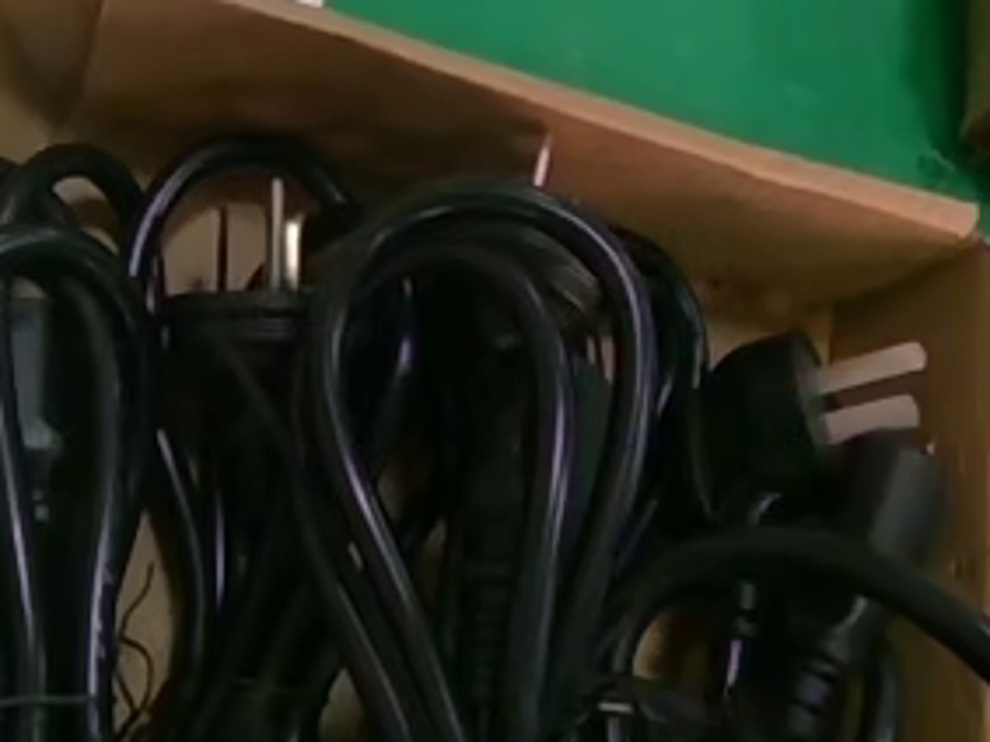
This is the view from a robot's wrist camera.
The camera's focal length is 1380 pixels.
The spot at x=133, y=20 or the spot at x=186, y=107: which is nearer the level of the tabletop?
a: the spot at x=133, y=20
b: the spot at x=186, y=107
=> b: the spot at x=186, y=107
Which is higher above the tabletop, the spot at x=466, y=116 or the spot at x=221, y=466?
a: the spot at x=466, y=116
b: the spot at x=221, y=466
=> a: the spot at x=466, y=116
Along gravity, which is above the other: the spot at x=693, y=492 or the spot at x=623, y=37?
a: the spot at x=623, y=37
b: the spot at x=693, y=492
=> b: the spot at x=693, y=492
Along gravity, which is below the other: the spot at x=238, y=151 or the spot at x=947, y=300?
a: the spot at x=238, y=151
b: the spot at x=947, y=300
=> a: the spot at x=238, y=151
